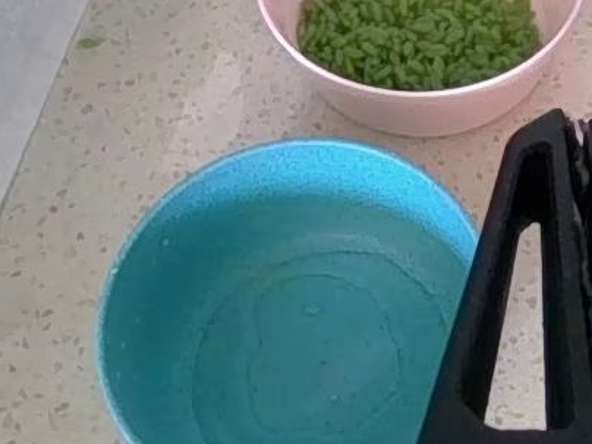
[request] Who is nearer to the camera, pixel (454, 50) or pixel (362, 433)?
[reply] pixel (362, 433)
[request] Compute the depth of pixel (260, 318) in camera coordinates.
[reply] approximately 32.5 cm
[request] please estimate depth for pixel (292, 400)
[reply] approximately 31.3 cm
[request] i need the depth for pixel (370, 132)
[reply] approximately 35.1 cm
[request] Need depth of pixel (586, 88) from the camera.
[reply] approximately 33.1 cm
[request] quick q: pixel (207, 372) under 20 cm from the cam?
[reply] no
